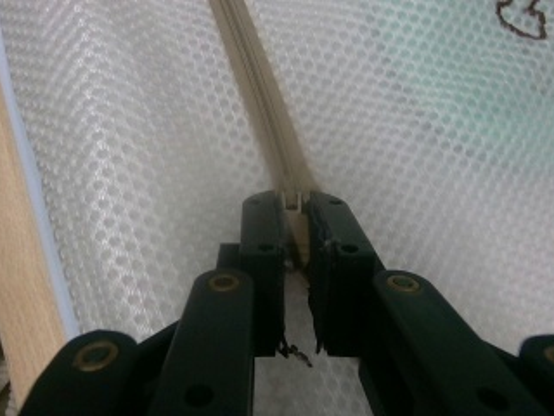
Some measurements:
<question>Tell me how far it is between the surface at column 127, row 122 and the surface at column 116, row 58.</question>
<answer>3.9 cm</answer>
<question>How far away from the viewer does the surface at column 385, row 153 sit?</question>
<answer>11.2 cm</answer>
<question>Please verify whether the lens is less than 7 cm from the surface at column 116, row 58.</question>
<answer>Nope</answer>
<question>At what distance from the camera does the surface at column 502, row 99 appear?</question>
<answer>13.4 cm</answer>
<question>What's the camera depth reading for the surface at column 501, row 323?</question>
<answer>10.0 cm</answer>
